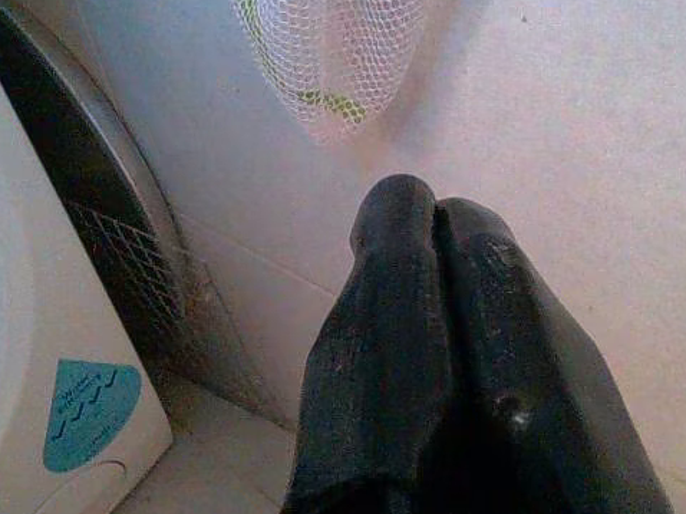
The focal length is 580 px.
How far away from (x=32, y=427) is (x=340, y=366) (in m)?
0.47

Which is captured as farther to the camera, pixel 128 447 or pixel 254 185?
pixel 128 447

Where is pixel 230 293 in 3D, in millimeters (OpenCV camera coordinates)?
(-109, 35, 581)

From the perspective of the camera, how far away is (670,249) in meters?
0.26

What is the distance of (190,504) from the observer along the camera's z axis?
0.68m

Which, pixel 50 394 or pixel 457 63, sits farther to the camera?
pixel 50 394

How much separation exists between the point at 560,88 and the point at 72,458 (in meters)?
0.47

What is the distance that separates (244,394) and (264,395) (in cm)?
4.7

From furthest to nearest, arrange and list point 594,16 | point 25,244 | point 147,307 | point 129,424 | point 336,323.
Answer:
point 147,307 → point 129,424 → point 25,244 → point 594,16 → point 336,323

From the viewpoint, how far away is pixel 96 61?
484 mm

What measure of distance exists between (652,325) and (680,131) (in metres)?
0.11

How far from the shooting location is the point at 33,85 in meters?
0.47

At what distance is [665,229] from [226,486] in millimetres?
587

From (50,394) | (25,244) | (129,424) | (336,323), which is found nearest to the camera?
(336,323)

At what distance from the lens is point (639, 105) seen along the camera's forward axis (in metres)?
0.23

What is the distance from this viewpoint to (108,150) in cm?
47.9

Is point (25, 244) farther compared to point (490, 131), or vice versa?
point (25, 244)

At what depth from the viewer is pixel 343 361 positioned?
6.1cm

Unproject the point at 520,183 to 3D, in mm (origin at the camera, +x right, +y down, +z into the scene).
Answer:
(91, -38, 295)

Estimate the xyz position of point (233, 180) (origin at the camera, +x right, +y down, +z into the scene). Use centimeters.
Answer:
(-8.5, -6.1, 46.1)

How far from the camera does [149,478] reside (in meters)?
0.69

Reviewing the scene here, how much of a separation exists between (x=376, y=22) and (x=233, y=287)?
38.7 cm

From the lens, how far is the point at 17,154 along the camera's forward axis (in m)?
0.37
